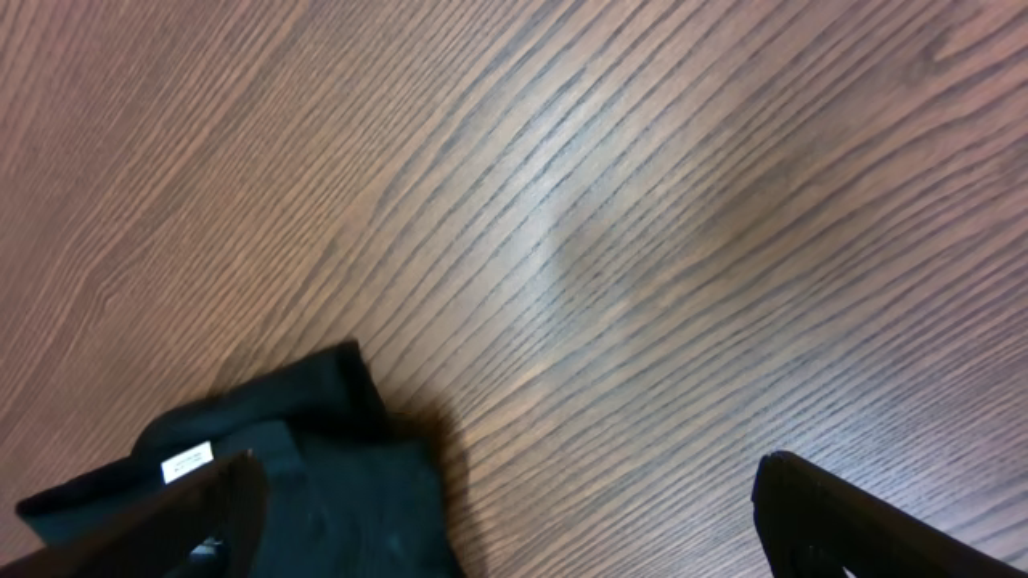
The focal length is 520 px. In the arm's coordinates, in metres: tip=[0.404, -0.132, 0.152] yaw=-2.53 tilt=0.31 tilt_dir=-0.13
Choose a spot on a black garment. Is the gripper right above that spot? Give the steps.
Black garment: pixel (355, 524)
Spot straight below the gripper: (590, 290)
Error right in the image ≈ -0.121 m
Error up in the image ≈ -0.136 m
Image right, in the arm's axes = (cos(yaw), sin(yaw)) = (cos(-2.53), sin(-2.53)) = (-0.819, -0.574)
Image up, in the arm's axes = (-sin(yaw), cos(yaw)) = (0.574, -0.819)
Move = error right × image right + error up × image up = -0.121 × (-0.819, -0.574) + (-0.136) × (0.574, -0.819) = (0.021, 0.181) m
Target = tip + move = (0.404, -0.132) + (0.021, 0.181) = (0.425, 0.049) m
Length of the move = √(0.021² + 0.181²) = 0.182 m
Lined up (within 0.02 m)? 0.182 ≥ 0.02, so no
